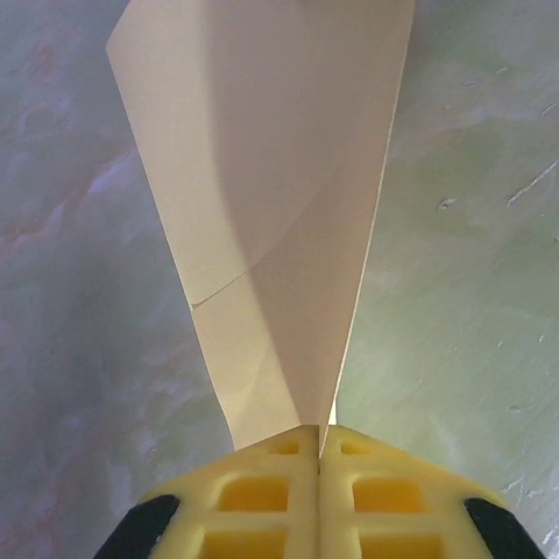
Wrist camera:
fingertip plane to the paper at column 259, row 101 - 3in
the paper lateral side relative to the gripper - Left
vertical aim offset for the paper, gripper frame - 2in up
